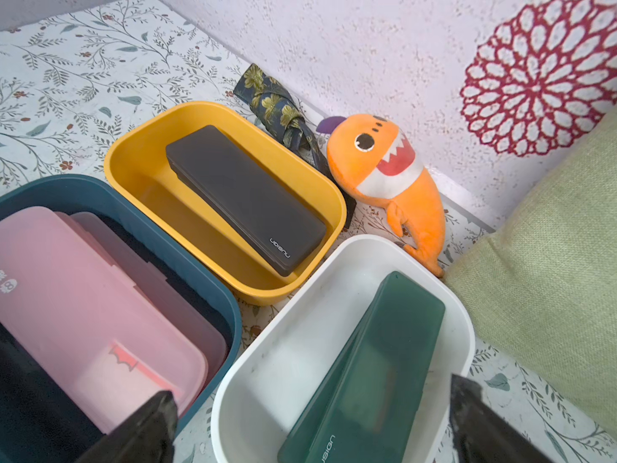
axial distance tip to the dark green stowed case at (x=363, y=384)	0.12 metres.
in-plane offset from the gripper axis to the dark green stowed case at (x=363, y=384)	Right by 0.04 metres, down by 0.13 metres.
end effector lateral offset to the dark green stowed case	Right by 0.04 metres.
